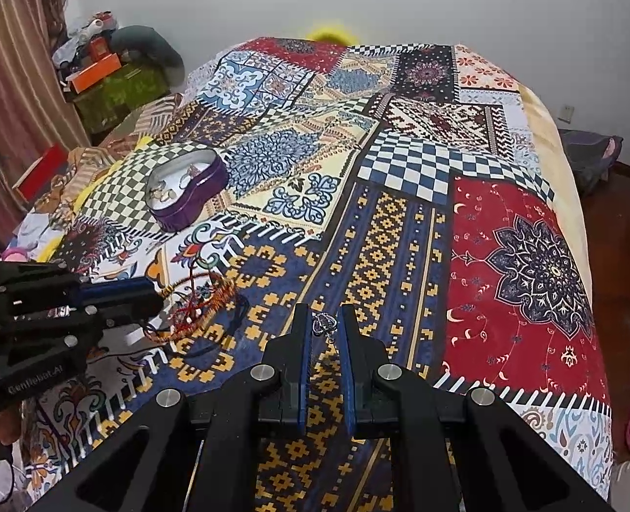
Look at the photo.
**Quick one: depth of the bedspread at pixel (426,191)?**
approximately 25 centimeters

**What is the distance between the bedspread at pixel (426,191) and the surface at (570,275), measured point to point?**
approximately 15 centimeters

**Does the surface at (441,469) sit beyond the 9 centimeters mark from the camera?**
no

